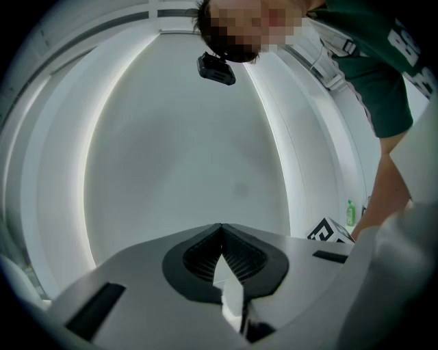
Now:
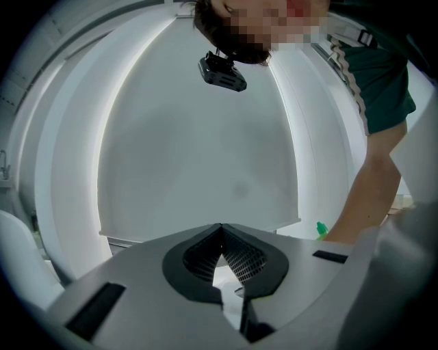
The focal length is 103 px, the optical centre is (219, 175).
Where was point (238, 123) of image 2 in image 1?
[225, 163]
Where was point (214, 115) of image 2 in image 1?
[199, 157]
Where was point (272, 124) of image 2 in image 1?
[261, 159]
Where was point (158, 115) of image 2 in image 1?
[137, 160]
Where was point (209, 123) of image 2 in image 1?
[193, 167]
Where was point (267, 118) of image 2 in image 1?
[256, 152]
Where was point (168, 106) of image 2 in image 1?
[148, 148]
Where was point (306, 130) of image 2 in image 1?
[297, 163]
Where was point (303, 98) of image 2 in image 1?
[294, 127]
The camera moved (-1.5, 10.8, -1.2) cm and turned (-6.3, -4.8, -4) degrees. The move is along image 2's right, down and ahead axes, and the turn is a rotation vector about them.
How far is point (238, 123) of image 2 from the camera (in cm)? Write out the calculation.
Match in image 1: (225, 163)
Lens distortion: too large to triangulate
Estimated depth ≈ 32.6 cm
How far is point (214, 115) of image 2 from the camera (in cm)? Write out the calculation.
Match in image 1: (199, 157)
Lens distortion: too large to triangulate
Estimated depth ≈ 31.5 cm
